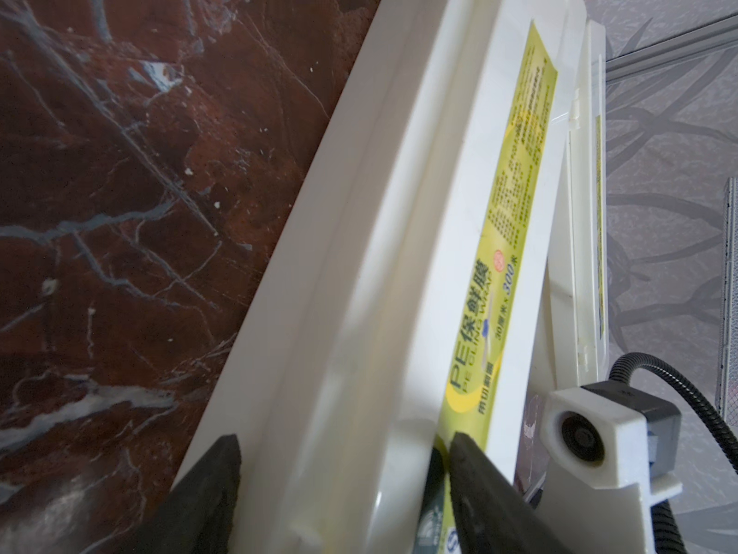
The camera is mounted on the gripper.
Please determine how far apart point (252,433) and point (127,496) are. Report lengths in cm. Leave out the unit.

6

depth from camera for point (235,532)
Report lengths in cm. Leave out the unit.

8

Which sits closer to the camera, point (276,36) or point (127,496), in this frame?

point (127,496)

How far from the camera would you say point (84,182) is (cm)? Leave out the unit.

9

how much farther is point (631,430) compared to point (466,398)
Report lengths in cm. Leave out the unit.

3

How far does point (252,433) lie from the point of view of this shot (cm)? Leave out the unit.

9

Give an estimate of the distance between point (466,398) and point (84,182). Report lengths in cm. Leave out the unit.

14

